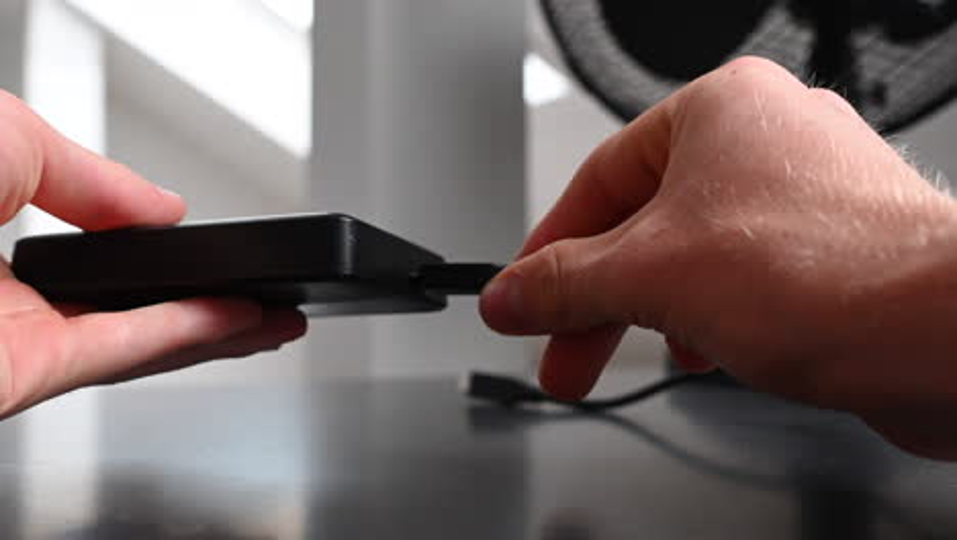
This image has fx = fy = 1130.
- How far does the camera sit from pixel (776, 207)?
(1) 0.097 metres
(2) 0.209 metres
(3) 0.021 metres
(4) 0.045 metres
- (2)
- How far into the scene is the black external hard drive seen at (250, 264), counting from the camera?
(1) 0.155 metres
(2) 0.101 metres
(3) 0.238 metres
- (3)
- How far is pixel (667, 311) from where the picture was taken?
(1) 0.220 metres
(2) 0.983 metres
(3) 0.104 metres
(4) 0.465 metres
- (1)
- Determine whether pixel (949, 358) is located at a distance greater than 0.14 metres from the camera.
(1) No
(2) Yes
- (2)
